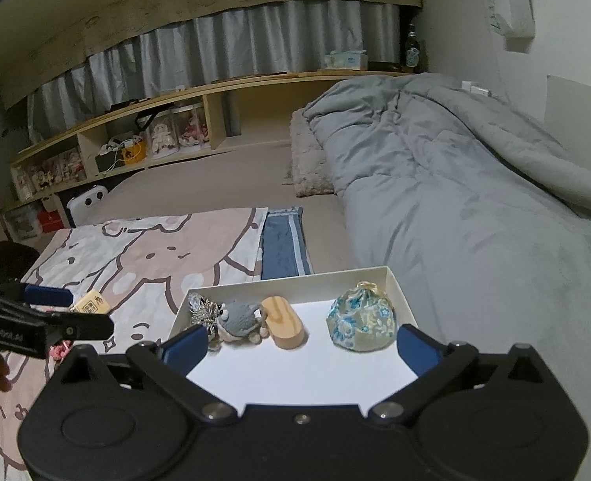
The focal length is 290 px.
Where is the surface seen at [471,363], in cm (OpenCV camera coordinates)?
(5.2, 3.6, 7.0)

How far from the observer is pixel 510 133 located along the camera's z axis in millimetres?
471

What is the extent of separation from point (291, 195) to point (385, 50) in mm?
999

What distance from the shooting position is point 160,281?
524 millimetres

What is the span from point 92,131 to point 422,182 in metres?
1.504

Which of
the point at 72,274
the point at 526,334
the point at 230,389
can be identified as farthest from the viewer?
the point at 72,274

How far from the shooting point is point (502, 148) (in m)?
0.480

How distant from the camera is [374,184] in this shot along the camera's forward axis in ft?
1.911

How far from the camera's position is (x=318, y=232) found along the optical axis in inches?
25.70

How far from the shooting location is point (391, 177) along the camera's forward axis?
0.580 metres

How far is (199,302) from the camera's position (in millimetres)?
419

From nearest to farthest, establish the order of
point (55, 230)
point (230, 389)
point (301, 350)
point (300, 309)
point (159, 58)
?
1. point (230, 389)
2. point (301, 350)
3. point (300, 309)
4. point (159, 58)
5. point (55, 230)

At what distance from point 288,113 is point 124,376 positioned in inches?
55.57

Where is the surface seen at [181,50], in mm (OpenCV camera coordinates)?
(-575, -961, 1162)

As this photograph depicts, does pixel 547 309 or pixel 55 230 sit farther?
pixel 55 230

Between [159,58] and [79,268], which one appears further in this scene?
[159,58]

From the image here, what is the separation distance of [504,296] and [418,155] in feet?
1.396

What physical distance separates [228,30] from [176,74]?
13.68 inches

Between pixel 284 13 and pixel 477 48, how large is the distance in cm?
88.4

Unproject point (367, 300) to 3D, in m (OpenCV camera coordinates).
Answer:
(0.100, 0.083, 0.392)

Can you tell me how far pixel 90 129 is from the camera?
1138mm

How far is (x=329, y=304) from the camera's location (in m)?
0.432

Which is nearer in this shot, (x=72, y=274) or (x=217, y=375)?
(x=217, y=375)
